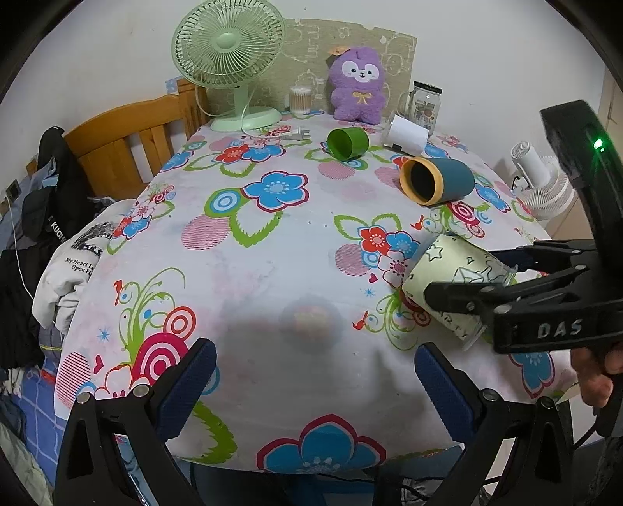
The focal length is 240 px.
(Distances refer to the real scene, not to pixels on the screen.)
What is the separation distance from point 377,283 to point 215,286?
0.138 meters

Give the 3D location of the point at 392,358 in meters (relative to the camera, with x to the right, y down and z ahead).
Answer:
(0.057, 0.062, 0.159)

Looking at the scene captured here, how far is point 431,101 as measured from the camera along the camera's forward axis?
413mm

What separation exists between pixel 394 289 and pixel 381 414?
0.343 ft

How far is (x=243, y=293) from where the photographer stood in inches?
7.44

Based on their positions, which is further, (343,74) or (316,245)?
(343,74)

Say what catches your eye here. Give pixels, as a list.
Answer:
- fan (230,58)

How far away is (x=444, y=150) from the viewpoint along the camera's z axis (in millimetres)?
443

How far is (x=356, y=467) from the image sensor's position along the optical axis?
11.1 cm

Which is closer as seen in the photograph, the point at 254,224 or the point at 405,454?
the point at 405,454

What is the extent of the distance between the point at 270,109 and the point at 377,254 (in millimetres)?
501

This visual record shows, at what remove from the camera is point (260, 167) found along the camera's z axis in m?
0.320

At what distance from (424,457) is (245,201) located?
303 mm

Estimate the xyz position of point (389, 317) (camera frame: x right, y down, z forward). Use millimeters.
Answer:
(60, 36, 181)

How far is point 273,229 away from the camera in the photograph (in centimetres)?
23.7

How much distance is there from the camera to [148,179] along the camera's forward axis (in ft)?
2.083

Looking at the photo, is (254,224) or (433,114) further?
(433,114)

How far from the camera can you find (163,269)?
7.86 inches
